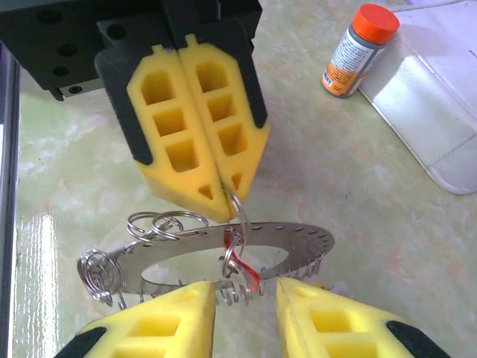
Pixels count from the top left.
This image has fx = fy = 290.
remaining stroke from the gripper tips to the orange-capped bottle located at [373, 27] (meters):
0.301
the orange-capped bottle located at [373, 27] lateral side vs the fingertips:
right
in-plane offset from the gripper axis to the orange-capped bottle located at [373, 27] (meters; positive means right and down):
(0.150, -0.092)
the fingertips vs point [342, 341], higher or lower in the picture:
higher
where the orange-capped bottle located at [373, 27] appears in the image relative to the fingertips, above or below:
above
